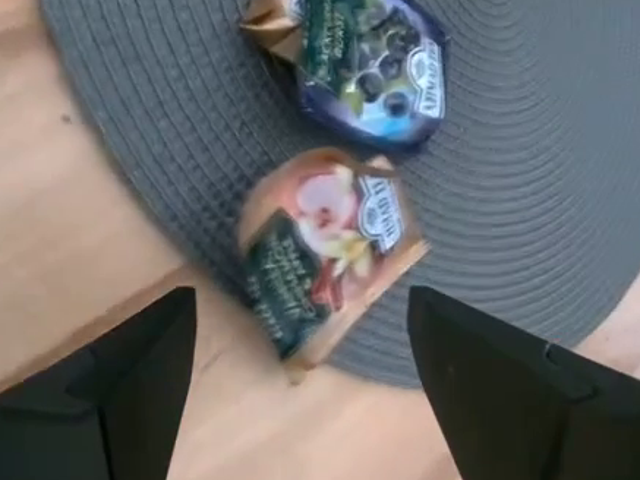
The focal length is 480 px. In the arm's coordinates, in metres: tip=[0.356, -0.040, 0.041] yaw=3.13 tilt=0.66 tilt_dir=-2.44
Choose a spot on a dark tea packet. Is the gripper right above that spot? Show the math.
Dark tea packet: at (369, 76)
Going straight down, the gripper lands at: (219, 297)
Offset right in the image ~ 0.049 m
Offset up in the image ~ 0.076 m
Image right, in the arm's axes = (cos(yaw), sin(yaw)) = (cos(3.13), sin(3.13)) = (-1.000, 0.012)
Image up, in the arm's axes = (-sin(yaw), cos(yaw)) = (-0.012, -1.000)
Move = offset right * image right + offset up * image up = 0.049 * (-1.000, 0.012) + 0.076 * (-0.012, -1.000) = (-0.050, -0.075) m
Goal = tip + move = (0.356, -0.040) + (-0.050, -0.075) = (0.306, -0.115) m
Distance to move = sqrt((-0.050)**2 + (-0.075)**2) = 0.090 m
Lined up (within 0.02 m)? 0.090 >= 0.02, so no
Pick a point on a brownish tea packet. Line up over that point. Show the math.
Brownish tea packet: at (331, 239)
Going straight down, the gripper lands at: (219, 297)
Offset right in the image ~ 0.029 m
Offset up in the image ~ 0.018 m
Image right, in the arm's axes = (cos(yaw), sin(yaw)) = (cos(3.13), sin(3.13)) = (-1.000, 0.012)
Image up, in the arm's axes = (-sin(yaw), cos(yaw)) = (-0.012, -1.000)
Move = offset right * image right + offset up * image up = 0.029 * (-1.000, 0.012) + 0.018 * (-0.012, -1.000) = (-0.029, -0.018) m
Goal = tip + move = (0.356, -0.040) + (-0.029, -0.018) = (0.327, -0.058) m
Distance to move = sqrt((-0.029)**2 + (-0.018)**2) = 0.034 m
Lined up already (within 0.02 m)? 0.034 >= 0.02, so no
